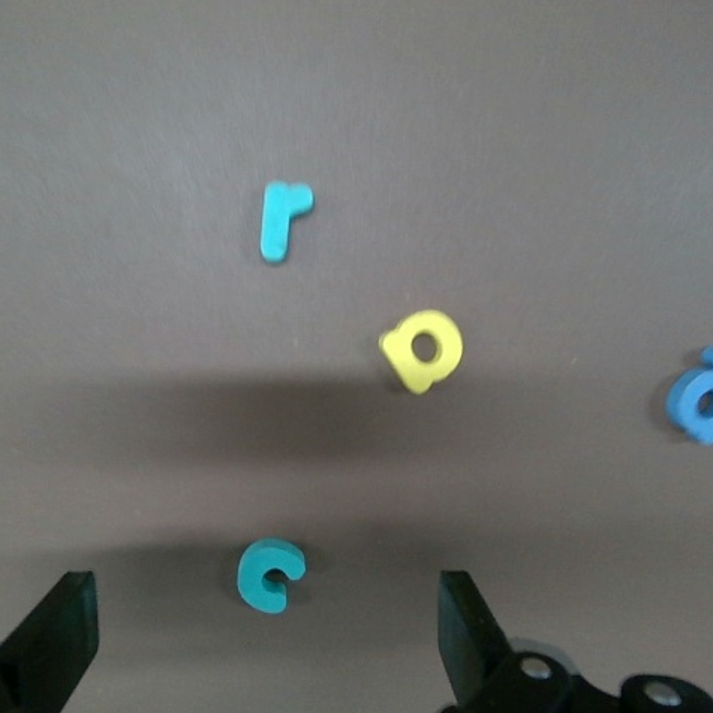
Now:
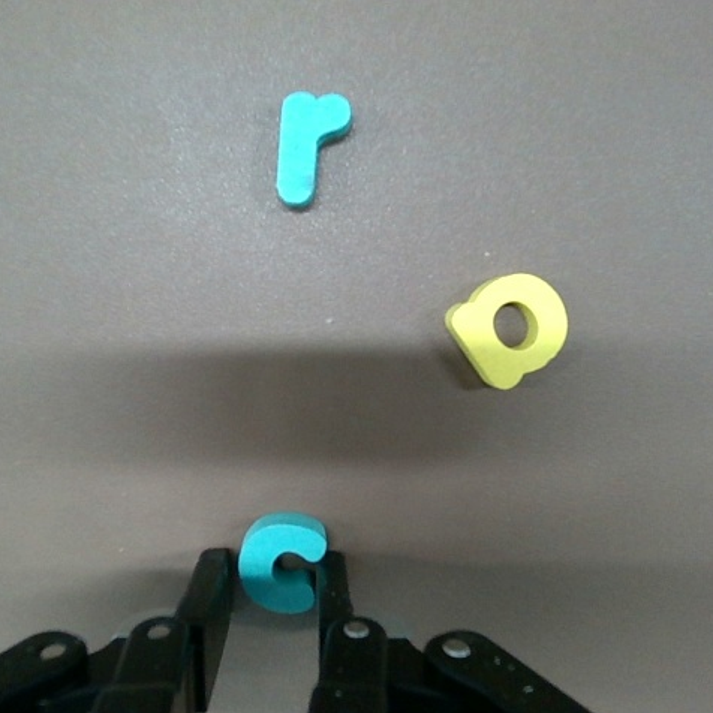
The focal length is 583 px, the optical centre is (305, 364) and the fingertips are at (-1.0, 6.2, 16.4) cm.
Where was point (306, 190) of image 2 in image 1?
[281, 250]
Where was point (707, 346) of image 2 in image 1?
[559, 363]
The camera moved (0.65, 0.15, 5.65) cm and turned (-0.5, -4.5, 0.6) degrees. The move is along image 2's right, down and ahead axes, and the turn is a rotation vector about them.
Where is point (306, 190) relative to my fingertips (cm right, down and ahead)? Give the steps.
In image 1: (281, 250)
Lens distortion: small
Without the rotation = (281, 250) rotated by (0.5, 4.5, -0.6) degrees = (326, 245)
Disparity in y = 245 - 190 = 55 px
Pixels from centre = 245 - 364 = -119 px
Depth = (focal length * move down - pixels from centre * move ahead) / disparity = (583 * 0.15 - (-119) * 5.65) / 55 = (87.45 - (-672.35)) / 55 = 759.8 / 55 = 13.8 cm
Right of the camera = (x - centre x) * depth / focal length = (306 - 305) * 13.8 / 583 = 0.0 cm
Down from the camera = (y - centre y) * depth / focal length = (190 - 364) * 13.8 / 583 = -4.1 cm
Offset = (right, down, depth) - fingertips = (0.0, -4.1, 13.8) - (-1.0, 6.2, 16.4) = (1.0, -10.3, -2.6) cm
Would the fingertips close on that exact spot? no
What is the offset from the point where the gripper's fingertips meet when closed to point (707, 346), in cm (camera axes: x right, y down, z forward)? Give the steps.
In image 1: (559, 363)
Lens distortion: small
Without the rotation = (559, 363) rotated by (0.5, 4.5, -0.6) degrees = (615, 355)
Disparity in x = 615 - 707 = -92 px
Pixels from centre = 615 - 305 = 310 px
Depth = (focal length * move right - pixels from centre * move ahead) / disparity = (583 * 0.65 - 310 * 5.65) / (-92) = (378.95 - 1751.5) / (-92) = -1372.55 / (-92) = 14.9 cm
Right of the camera = (x - centre x) * depth / focal length = (707 - 305) * 14.9 / 583 = 10.3 cm
Down from the camera = (y - centre y) * depth / focal length = (346 - 364) * 14.9 / 583 = -0.5 cm
Offset = (right, down, depth) - fingertips = (10.3, -0.5, 14.9) - (-1.0, 6.2, 16.4) = (11.3, -6.7, -1.5) cm
Would the fingertips close on that exact spot? no
